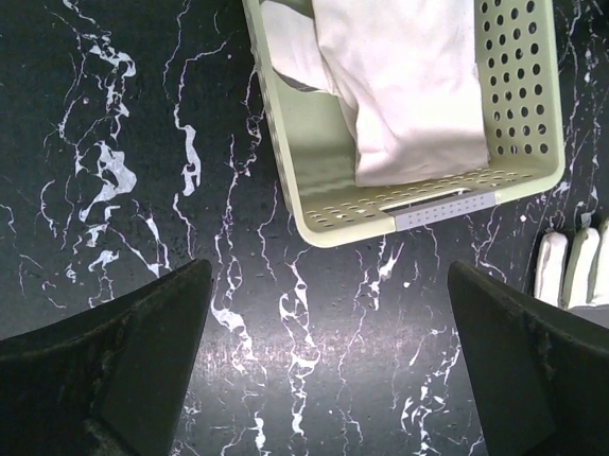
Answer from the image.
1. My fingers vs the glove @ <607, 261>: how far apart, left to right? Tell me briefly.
My estimate is 0.284 meters to the right.
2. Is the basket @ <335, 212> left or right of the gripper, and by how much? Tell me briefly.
About 0.003 meters to the right, I think.
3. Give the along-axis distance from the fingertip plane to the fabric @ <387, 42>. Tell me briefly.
0.232 meters.
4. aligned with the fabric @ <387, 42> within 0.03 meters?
no
